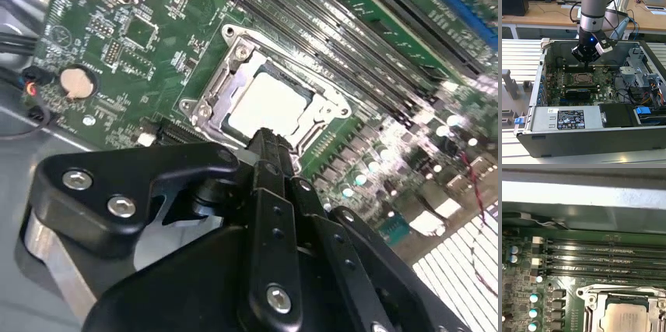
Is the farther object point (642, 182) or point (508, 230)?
point (508, 230)

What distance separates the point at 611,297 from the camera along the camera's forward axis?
0.713ft

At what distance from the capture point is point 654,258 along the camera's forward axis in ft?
0.698

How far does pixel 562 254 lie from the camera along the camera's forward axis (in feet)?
0.754

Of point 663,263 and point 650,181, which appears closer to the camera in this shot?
point 650,181

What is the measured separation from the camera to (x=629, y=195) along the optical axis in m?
0.074

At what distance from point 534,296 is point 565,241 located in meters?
0.062

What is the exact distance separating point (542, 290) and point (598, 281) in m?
0.058

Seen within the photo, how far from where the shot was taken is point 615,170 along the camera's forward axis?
7.4 centimetres

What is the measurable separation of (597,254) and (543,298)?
0.071 metres

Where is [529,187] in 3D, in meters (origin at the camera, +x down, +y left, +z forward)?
(-0.021, 0.018, 0.080)

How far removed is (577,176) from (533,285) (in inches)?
6.98

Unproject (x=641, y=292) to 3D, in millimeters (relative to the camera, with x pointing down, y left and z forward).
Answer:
(42, -57, 213)

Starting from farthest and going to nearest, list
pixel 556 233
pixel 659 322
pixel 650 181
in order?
pixel 556 233, pixel 659 322, pixel 650 181

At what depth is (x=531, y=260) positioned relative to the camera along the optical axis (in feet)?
0.779

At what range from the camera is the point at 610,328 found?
213mm

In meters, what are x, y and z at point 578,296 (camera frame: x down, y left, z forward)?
(0.047, 0.005, 0.227)

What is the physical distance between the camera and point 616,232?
221 millimetres

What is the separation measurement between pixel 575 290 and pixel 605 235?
2.48 inches

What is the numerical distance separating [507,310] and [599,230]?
12.6 centimetres

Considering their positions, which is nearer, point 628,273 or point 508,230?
point 628,273

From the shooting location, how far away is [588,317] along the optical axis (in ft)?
0.725

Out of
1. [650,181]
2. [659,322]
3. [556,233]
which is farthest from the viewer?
[556,233]
